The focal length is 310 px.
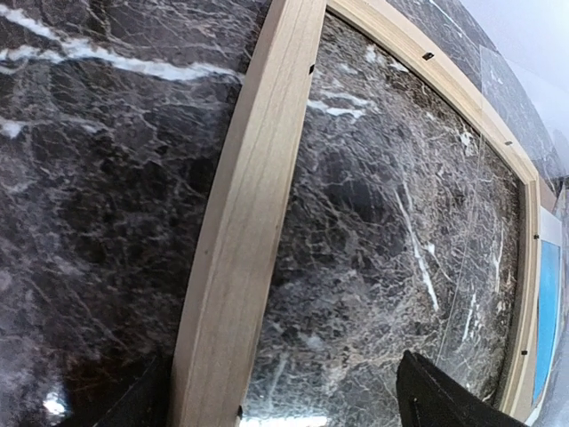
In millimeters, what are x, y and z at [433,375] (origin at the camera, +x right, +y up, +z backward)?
(45, -46, -72)

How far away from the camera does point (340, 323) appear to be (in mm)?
135

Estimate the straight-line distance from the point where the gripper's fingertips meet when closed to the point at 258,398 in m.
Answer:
0.032

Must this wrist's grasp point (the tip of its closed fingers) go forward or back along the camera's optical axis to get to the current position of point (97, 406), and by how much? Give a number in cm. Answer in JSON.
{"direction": "back", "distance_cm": 3.5}

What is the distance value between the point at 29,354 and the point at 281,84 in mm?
139

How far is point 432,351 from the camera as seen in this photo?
0.557ft

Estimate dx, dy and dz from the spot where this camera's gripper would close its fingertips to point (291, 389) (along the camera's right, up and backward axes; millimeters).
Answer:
(4, -23, -27)

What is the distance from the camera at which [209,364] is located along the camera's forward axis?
88mm

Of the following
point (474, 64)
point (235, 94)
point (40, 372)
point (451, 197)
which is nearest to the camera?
point (40, 372)

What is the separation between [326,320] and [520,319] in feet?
0.887

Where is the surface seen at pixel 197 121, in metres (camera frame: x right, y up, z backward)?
(-0.031, 0.036, -0.112)

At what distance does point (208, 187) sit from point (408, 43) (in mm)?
163

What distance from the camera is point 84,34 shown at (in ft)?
0.300

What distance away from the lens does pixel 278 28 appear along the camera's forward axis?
117mm

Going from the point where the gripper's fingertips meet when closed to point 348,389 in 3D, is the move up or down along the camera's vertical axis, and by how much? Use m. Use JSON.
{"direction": "down", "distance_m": 0.034}

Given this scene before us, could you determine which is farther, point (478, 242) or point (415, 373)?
point (478, 242)

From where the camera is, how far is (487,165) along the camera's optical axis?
0.234 metres

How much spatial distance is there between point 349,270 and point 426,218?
0.234 feet

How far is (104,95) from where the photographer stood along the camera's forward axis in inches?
3.76

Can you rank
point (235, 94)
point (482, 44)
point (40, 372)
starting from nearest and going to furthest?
point (40, 372)
point (235, 94)
point (482, 44)

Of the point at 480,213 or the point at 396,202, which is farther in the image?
the point at 480,213

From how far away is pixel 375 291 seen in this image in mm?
147

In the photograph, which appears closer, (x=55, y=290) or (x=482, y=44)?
(x=55, y=290)

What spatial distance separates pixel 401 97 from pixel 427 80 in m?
0.038

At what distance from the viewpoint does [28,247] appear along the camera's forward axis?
0.259 feet

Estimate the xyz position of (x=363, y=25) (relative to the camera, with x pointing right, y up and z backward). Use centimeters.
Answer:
(5.3, 11.7, -15.9)

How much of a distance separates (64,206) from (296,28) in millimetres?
121
